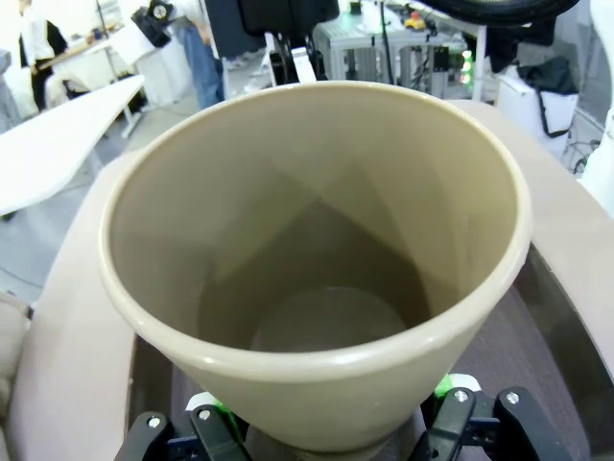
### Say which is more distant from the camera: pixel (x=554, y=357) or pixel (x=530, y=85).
Pixel (x=530, y=85).

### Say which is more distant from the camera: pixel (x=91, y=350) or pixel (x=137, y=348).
Pixel (x=91, y=350).

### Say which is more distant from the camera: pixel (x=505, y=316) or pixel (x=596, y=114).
Pixel (x=596, y=114).

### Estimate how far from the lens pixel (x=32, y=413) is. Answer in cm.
About 18.5 centimetres.

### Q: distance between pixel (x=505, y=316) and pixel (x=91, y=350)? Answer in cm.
About 31.0 centimetres.

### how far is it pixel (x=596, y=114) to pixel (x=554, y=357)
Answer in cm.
About 341.0 centimetres.

